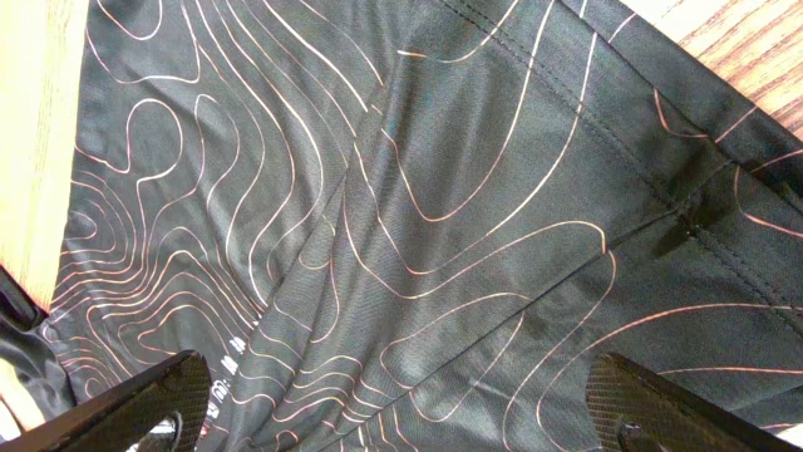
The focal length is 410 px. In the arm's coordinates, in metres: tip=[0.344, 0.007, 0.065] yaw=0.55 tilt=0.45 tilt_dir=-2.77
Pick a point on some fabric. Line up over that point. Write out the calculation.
Fabric: at (422, 199)
Where the gripper would land: (481, 255)
Offset right in the picture ≈ -0.026 m
Offset up in the picture ≈ 0.019 m
Picture right, in the arm's axes = (cos(yaw), sin(yaw)) = (cos(0.55), sin(0.55)) = (0.853, 0.523)
Picture up, in the arm's axes = (-sin(yaw), cos(yaw)) = (-0.523, 0.853)
Move = offset right × picture right + offset up × picture up = -0.026 × (0.853, 0.523) + 0.019 × (-0.523, 0.853) = (-0.032, 0.003) m
New position = tip + move = (0.344, 0.007) + (-0.032, 0.003) = (0.312, 0.010) m
Length of the move = √((-0.032)² + 0.003²) = 0.032 m
Lined up already (within 0.02 m)? 0.032 ≥ 0.02, so no
